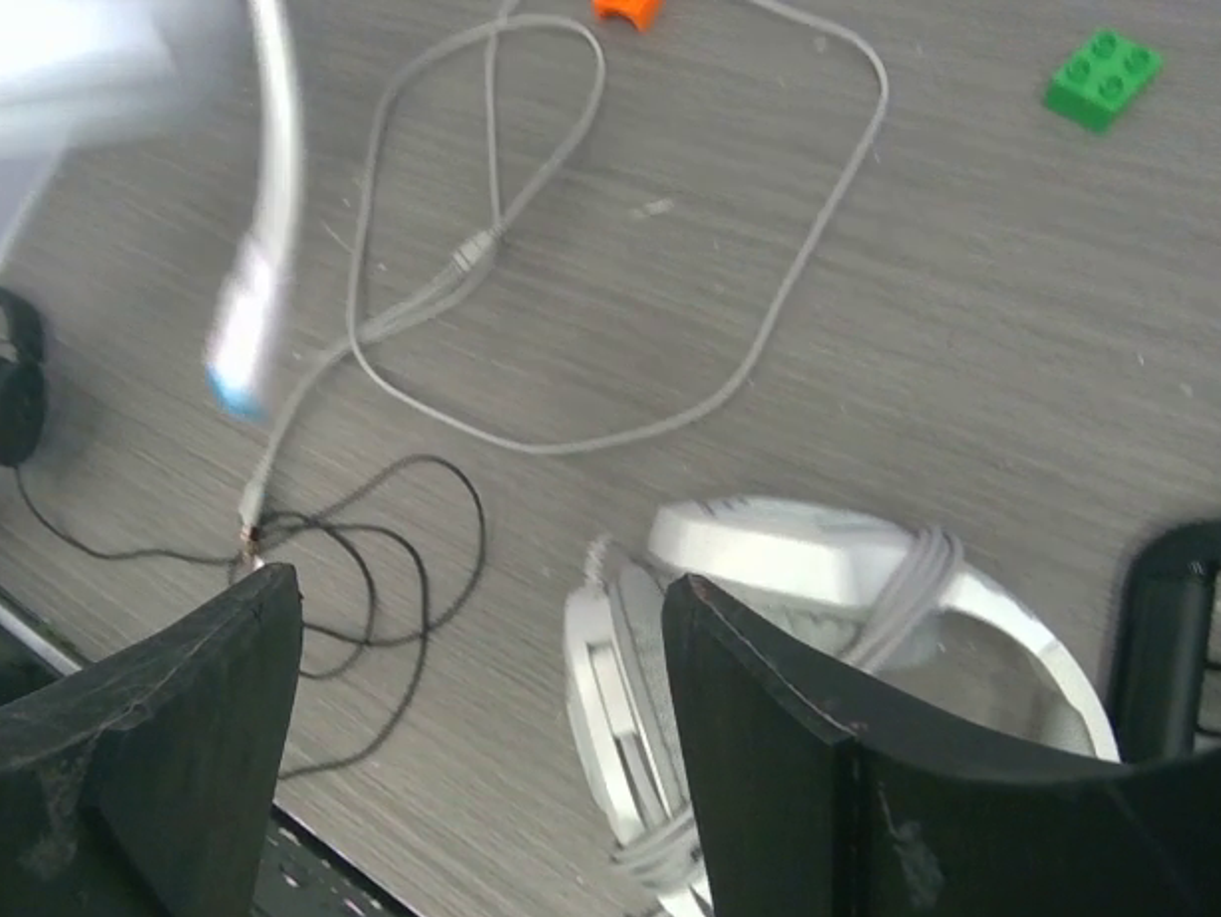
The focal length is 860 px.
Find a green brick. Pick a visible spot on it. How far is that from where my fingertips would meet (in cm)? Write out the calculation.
Where the fingertips would meet: pixel (479, 592), depth ≈ 14.9 cm
Green brick: pixel (1112, 68), depth ≈ 38.5 cm
Ahead = object depth - fingertip depth = 38.5 - 14.9 = 23.6 cm
Right of the fingertips ≈ 28.2 cm
Down from the fingertips ≈ -20.8 cm
Straight-line distance = sqrt(ahead^2 + right^2 + down^2) = sqrt(23.6^2 + 28.2^2 + (-20.8)^2) = 42.2 cm
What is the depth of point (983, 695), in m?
0.36
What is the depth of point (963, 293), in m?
0.40
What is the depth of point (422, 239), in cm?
50.5
